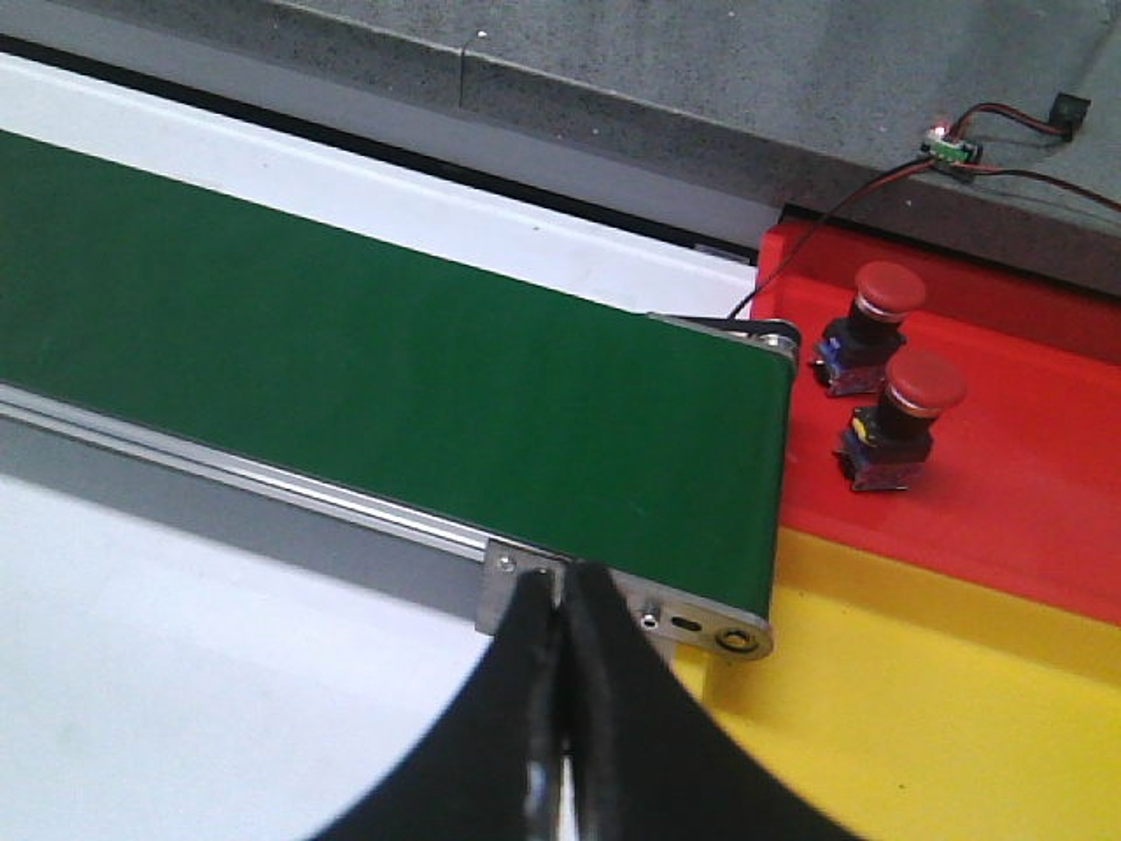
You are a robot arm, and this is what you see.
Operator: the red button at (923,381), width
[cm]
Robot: 3.6
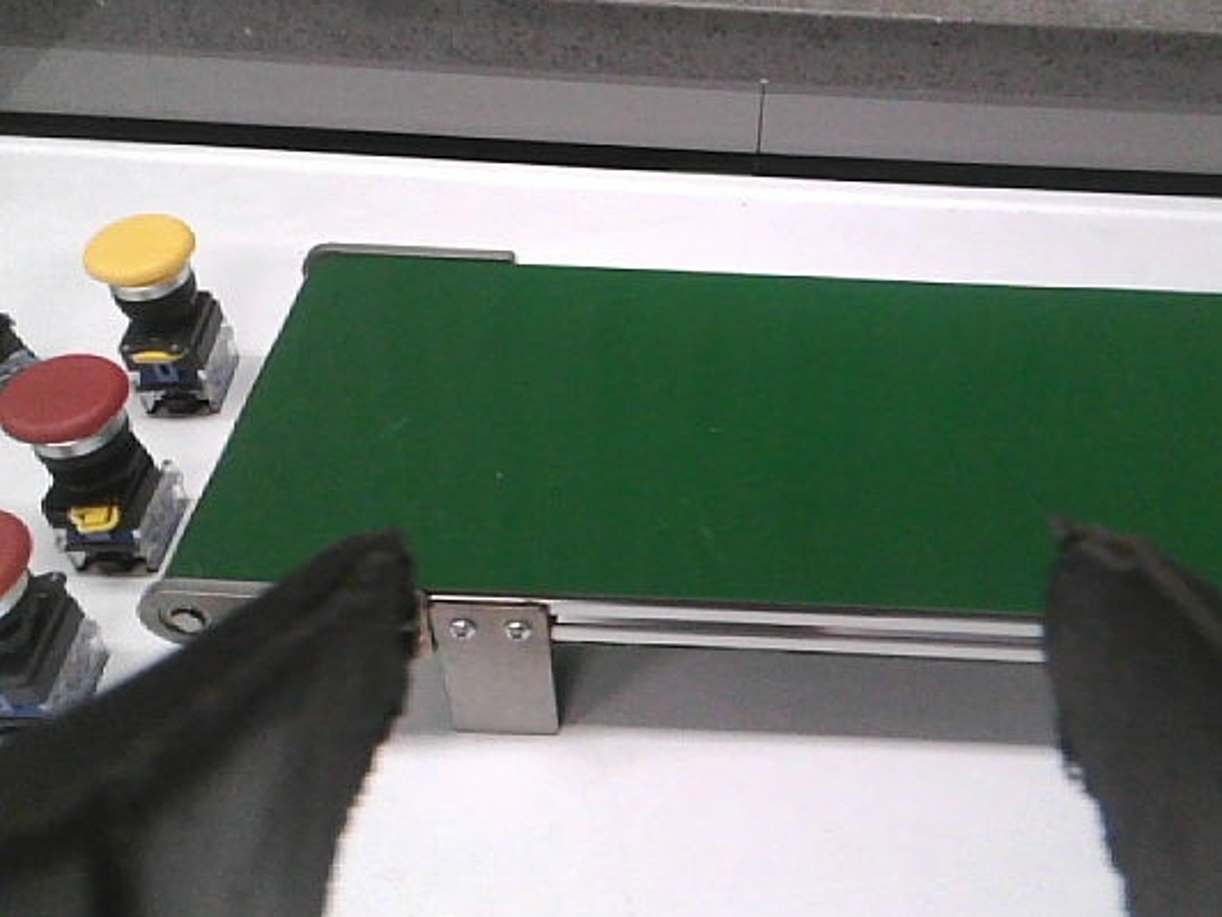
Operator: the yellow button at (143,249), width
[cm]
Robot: 3.7
